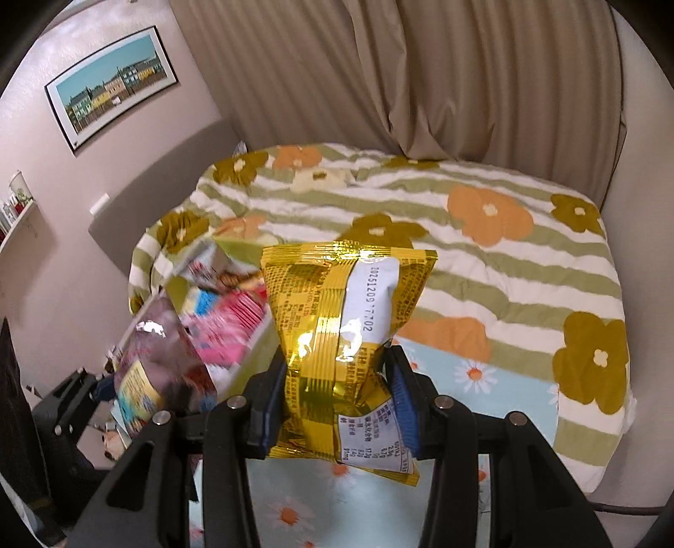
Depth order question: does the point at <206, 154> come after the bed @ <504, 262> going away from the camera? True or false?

true

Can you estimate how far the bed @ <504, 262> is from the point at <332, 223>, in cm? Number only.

57.2

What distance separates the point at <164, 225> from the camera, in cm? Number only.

95.6

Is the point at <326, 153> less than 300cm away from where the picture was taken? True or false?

true

